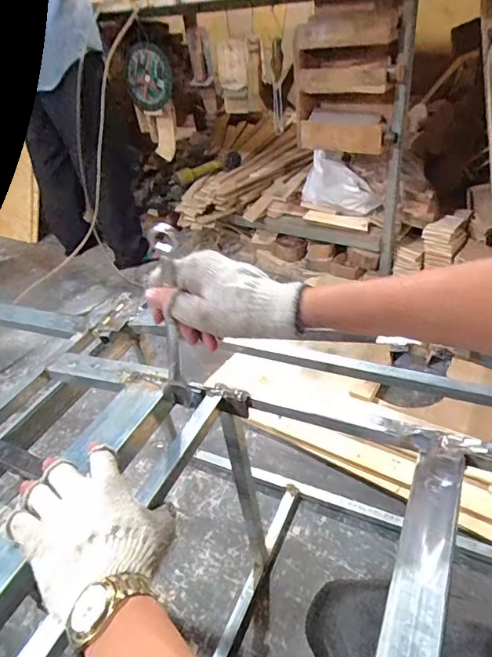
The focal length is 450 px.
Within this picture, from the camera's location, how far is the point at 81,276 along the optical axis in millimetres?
1631

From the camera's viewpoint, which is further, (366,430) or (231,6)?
(231,6)

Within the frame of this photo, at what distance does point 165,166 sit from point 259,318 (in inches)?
66.15

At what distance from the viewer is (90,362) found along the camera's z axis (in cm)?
61.1

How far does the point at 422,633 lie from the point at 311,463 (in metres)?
0.61

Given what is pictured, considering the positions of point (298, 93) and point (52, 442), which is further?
point (298, 93)

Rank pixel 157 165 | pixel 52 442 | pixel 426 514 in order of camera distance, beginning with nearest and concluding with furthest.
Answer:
pixel 426 514 → pixel 52 442 → pixel 157 165

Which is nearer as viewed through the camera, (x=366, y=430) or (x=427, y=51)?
(x=366, y=430)

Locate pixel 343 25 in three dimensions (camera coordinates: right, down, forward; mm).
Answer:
(232, -720, 1076)

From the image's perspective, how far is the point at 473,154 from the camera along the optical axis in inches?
59.61

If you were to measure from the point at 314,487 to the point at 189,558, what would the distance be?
260 mm

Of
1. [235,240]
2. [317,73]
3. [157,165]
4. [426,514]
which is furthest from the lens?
[157,165]

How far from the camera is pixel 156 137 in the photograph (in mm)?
1592

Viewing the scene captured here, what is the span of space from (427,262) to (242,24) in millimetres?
859

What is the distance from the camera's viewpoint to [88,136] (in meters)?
1.35

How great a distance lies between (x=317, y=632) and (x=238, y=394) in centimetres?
36.6

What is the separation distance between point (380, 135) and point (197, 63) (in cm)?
66.8

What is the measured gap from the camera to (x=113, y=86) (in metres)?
1.69

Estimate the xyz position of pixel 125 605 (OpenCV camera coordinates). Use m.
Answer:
(-0.078, 0.180, 0.294)

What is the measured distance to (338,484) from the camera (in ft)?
2.89

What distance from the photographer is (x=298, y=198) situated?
5.067ft

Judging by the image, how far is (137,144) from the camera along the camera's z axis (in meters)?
1.82

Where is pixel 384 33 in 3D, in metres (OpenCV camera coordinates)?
(0.321, -0.685, 1.051)
